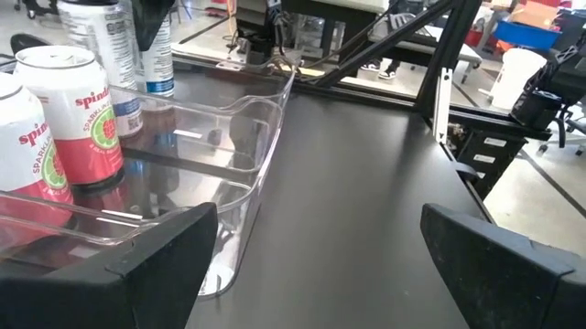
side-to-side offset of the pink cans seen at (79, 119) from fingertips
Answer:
20.7 cm to the left.
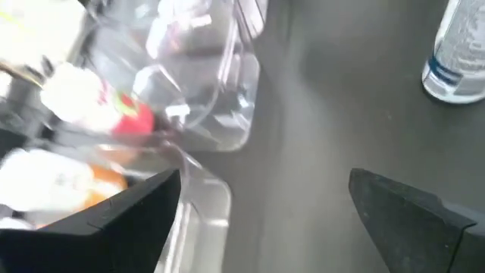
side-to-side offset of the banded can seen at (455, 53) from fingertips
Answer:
14.5 cm to the right.
